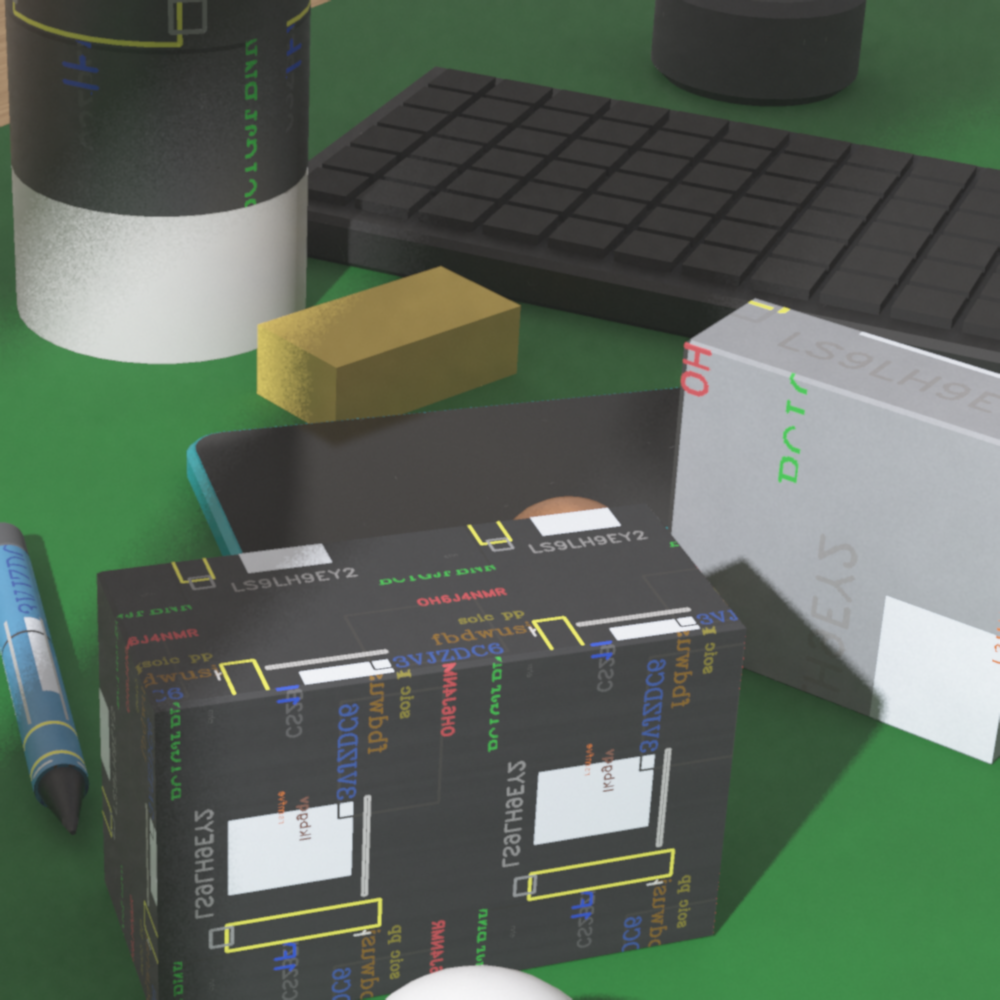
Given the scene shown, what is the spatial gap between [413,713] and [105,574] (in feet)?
0.197

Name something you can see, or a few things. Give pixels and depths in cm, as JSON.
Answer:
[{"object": "box", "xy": [414, 755], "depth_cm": 43.8}, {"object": "pen", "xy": [38, 687], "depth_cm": 52.3}]

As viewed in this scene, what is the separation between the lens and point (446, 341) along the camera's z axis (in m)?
0.658

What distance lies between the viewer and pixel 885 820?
0.515 metres

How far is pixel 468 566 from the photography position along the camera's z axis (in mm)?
461

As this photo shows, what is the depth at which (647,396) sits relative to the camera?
2.148ft

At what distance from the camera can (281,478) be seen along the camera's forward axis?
1.995ft

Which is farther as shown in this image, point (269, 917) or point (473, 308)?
point (473, 308)

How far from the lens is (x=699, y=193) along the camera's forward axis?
0.750m

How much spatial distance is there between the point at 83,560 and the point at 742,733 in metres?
0.152

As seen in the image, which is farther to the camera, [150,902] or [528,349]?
[528,349]

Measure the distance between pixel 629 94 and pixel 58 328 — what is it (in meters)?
0.260

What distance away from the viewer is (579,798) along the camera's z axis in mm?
454

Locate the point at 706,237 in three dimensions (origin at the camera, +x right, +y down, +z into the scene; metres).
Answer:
(0.056, -0.071, 0.722)

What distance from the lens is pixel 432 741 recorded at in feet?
1.438

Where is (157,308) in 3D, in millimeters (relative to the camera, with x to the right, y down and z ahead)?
(-86, -48, 669)

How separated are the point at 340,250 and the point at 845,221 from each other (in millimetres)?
140

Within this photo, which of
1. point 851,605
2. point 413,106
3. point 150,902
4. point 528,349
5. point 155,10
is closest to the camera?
point 150,902
